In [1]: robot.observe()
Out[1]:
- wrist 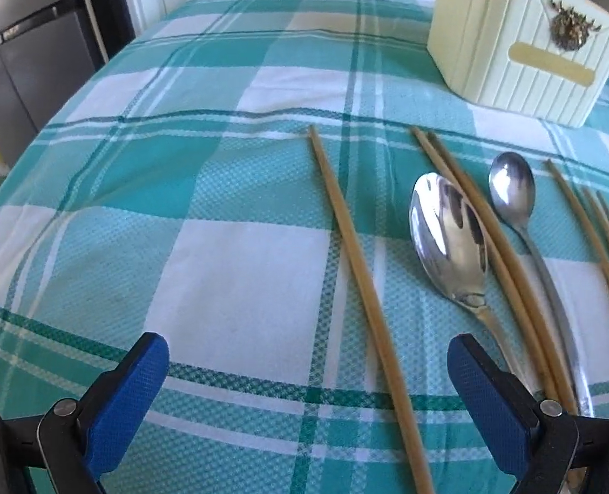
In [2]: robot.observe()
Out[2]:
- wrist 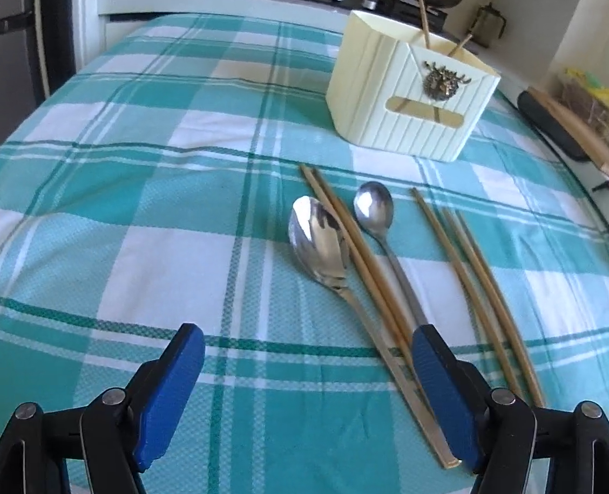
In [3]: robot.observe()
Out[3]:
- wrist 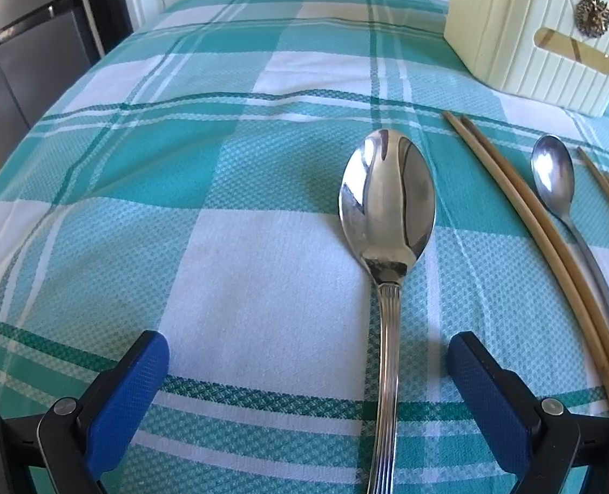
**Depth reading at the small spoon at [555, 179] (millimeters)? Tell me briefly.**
Close to 139 mm.

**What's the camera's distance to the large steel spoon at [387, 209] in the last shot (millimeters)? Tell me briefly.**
Roughly 128 mm from the viewpoint.

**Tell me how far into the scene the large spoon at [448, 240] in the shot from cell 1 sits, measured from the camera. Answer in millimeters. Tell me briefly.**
138 mm, roughly.

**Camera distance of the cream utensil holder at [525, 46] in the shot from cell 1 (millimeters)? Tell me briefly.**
Roughly 176 mm.

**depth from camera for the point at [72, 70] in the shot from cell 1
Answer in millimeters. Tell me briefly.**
The camera is 645 mm from the point at [72, 70] in the shot from cell 1.

